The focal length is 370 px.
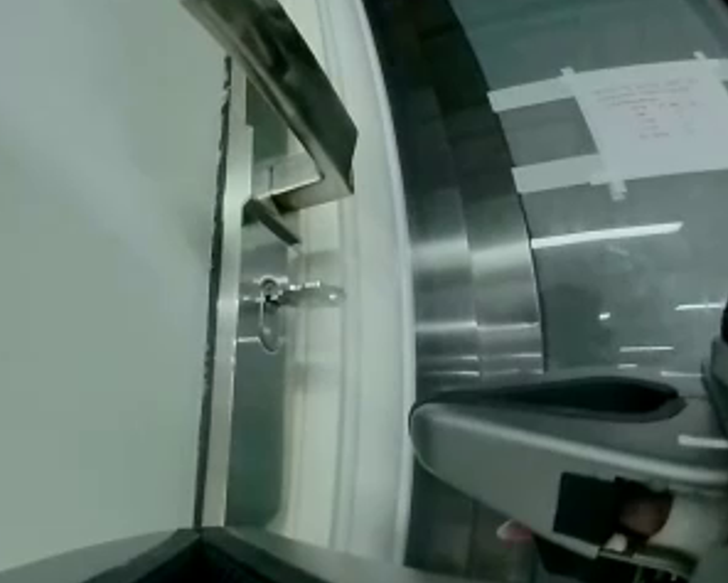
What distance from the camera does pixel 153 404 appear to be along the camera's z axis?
0.398ft

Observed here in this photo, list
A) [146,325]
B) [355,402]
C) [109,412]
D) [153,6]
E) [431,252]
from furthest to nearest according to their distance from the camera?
[431,252] → [355,402] → [153,6] → [146,325] → [109,412]

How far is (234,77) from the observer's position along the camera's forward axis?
0.218 meters

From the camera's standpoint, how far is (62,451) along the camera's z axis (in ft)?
0.262

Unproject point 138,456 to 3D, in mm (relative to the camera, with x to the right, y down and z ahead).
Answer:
(-79, 61, 109)

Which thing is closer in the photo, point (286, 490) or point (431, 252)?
point (286, 490)

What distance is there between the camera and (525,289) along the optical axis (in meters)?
0.622

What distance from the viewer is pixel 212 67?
20.1 cm

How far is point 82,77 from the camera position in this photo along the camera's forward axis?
0.109 metres

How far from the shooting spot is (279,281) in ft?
0.673

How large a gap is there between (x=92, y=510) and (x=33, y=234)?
9.6cm

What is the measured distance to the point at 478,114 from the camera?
2.421ft

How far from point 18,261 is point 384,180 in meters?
0.310

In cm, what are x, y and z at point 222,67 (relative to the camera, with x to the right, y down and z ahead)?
(-7.6, -14.5, 21.1)

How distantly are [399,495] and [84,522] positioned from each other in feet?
0.795

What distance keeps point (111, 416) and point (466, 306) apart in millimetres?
478

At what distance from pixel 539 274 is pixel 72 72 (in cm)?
64.7

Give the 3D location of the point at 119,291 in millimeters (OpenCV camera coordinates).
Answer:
(-86, -2, 114)

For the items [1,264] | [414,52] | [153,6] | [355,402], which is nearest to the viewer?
[1,264]

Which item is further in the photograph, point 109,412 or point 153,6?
point 153,6

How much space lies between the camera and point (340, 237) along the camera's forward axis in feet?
0.864

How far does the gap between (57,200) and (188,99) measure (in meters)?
0.107

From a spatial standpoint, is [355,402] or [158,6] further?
[355,402]
